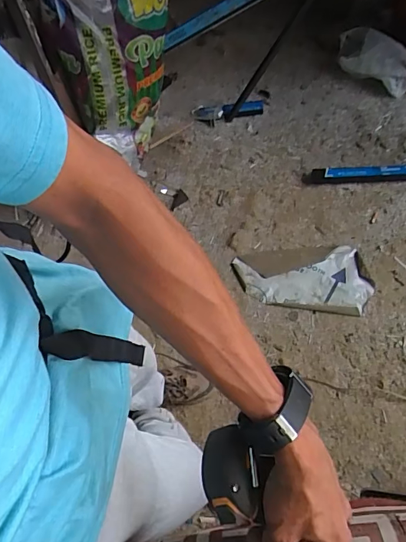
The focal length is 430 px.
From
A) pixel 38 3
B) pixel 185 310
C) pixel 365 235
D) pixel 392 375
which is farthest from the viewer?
pixel 365 235

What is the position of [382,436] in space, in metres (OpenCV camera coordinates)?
(0.457, 0.417, 1.089)

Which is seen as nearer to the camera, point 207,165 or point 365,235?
point 365,235

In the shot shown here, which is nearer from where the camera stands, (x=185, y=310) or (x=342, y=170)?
(x=185, y=310)

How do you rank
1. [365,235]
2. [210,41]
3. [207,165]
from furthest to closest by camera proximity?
[210,41]
[207,165]
[365,235]

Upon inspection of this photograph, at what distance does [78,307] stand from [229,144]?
1346mm

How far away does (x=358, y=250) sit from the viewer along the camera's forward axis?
134.7cm

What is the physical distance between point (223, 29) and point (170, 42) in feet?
1.075

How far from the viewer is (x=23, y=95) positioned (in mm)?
200

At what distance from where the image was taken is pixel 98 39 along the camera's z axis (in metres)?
1.078

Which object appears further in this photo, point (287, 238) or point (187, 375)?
point (287, 238)

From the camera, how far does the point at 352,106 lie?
1.614m

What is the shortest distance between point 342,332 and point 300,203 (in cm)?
46.5

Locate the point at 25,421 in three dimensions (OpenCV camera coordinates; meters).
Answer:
(-0.111, 0.094, 0.276)

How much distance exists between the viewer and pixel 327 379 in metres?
1.163

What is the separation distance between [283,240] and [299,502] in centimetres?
112.5

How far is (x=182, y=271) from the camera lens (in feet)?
0.911

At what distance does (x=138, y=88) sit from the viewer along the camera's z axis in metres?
1.228

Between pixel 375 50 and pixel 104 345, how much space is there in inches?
63.56

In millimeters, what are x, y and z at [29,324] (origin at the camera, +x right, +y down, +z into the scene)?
(-118, 36, 297)

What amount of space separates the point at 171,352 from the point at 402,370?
2.087 feet

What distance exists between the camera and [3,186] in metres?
0.211

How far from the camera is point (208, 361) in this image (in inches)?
11.68
